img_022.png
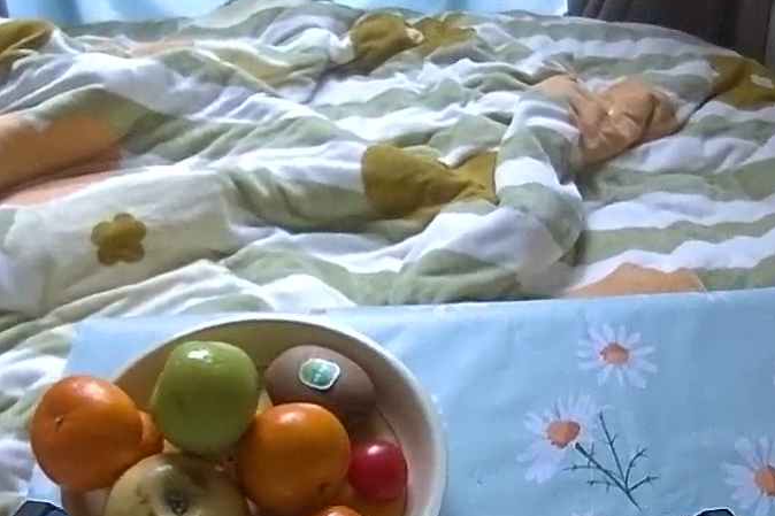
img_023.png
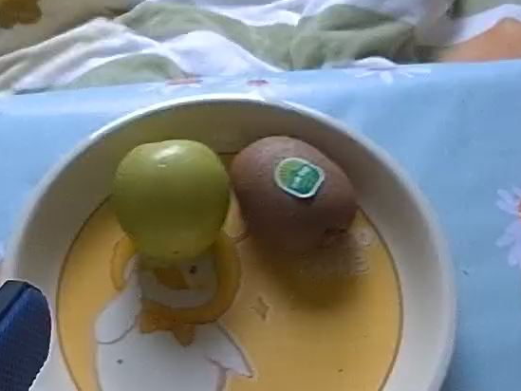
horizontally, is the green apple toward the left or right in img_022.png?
Left
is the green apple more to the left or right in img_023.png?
Left
